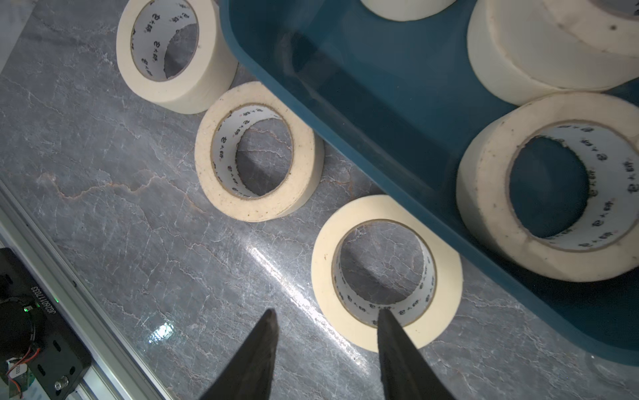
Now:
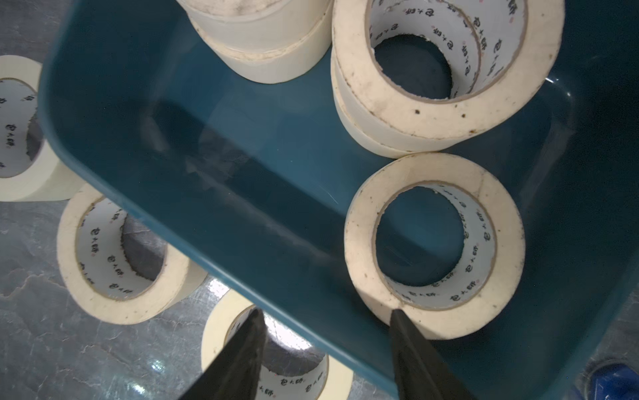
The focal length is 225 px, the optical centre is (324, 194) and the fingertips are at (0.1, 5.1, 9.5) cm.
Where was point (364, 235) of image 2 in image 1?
[499, 166]
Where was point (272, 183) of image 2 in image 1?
[387, 117]
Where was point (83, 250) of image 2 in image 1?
[215, 152]
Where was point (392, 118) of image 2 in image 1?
[583, 32]
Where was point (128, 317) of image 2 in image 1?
[250, 215]
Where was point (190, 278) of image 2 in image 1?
[307, 191]
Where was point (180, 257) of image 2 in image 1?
[304, 168]
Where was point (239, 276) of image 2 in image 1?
[383, 175]
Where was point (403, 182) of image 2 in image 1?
[551, 118]
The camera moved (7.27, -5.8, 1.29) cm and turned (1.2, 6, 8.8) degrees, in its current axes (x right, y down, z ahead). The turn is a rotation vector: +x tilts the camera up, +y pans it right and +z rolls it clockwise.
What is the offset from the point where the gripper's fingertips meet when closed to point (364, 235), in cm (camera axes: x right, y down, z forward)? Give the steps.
Match in image 1: (499, 166)
Lens distortion: small
Without the rotation = (499, 166) rotated by (-1.2, -6, -8.8) degrees = (458, 150)
Parallax in x = 458 - 364 = 94 px
Pixels from centre = 458 - 324 = 134 px
Depth = (focal length * move right - pixels from centre * move ahead) / parallax = (225 * 7.27 - 134 * 1.29) / 94 = (1635.75 - 172.86) / 94 = 1462.89 / 94 = 15.6 cm
Right of the camera ≈ 2.7 cm
Down from the camera ≈ 2.7 cm
Offset = (right, down, depth) - fingertips = (2.7, 2.7, 15.6) - (0.1, 5.1, 9.5) = (2.6, -2.4, 6.1) cm
Between the fingers? no
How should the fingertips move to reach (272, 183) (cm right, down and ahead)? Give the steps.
Match in image 1: (387, 117)
Lens distortion: small
Without the rotation = (387, 117) rotated by (-1.2, -6, -8.8) degrees = (350, 117)
Parallax in x = 350 - 272 = 78 px
Pixels from centre = 350 - 324 = 26 px
Depth = (focal length * move right - pixels from centre * move ahead) / parallax = (225 * 7.27 - 26 * 1.29) / 78 = (1635.75 - 33.54) / 78 = 1602.21 / 78 = 20.5 cm
Right of the camera = (x - centre x) * depth / focal length = (272 - 324) * 20.5 / 225 = -4.7 cm
Down from the camera = (y - centre y) * depth / focal length = (183 - 194) * 20.5 / 225 = -1.0 cm
Offset = (right, down, depth) - fingertips = (-4.7, -1.0, 20.5) - (0.1, 5.1, 9.5) = (-4.8, -6.1, 11.0) cm
Between the fingers? no
